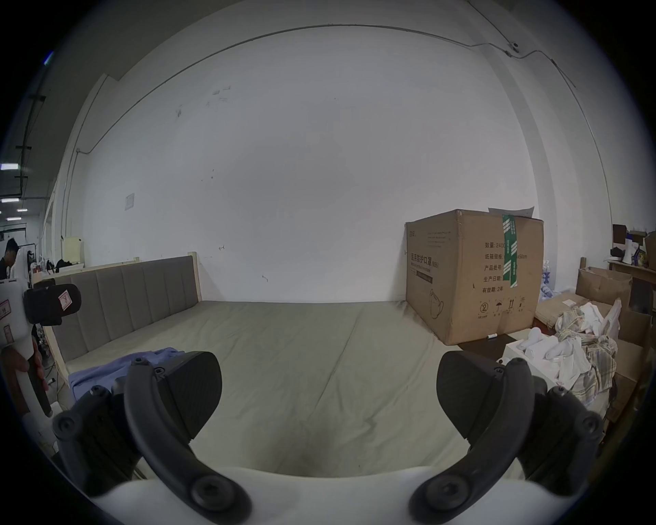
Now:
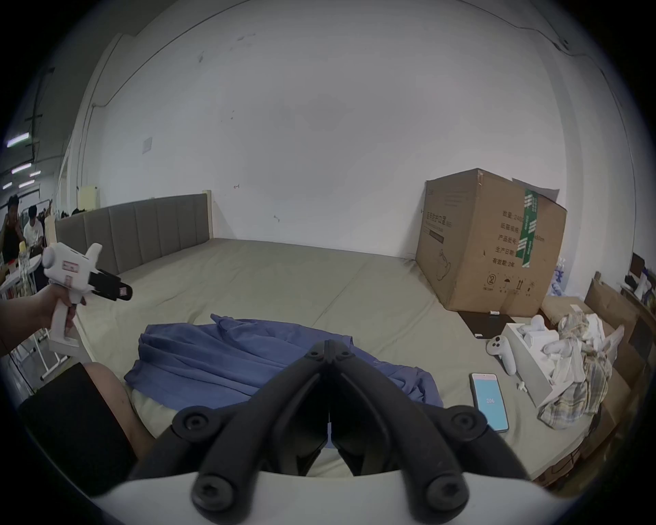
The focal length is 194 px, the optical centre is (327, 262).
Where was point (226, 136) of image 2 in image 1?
[207, 196]
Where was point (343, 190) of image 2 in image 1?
[328, 244]
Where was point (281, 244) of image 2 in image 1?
[272, 304]
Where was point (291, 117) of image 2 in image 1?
[269, 175]
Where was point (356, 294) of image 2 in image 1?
[358, 349]
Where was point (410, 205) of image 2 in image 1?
[393, 249]
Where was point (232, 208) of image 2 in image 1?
[219, 270]
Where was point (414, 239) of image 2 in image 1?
[402, 280]
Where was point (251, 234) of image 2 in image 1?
[240, 295]
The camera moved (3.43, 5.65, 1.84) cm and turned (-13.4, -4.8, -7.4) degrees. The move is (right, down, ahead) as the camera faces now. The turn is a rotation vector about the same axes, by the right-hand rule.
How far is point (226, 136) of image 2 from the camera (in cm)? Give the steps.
Match in image 1: (207, 196)
Lens distortion: too large to triangulate
Depth by eye ~ 110.1 cm
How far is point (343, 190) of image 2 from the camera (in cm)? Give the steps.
Match in image 1: (328, 244)
Lens distortion: small
Corrected for the turn = (328, 244) rotated by (13.4, 4.8, 7.4) degrees = (350, 198)
Parallax in y = 198 - 190 = 8 px, too small to triangulate
Depth by eye ~ 110.6 cm
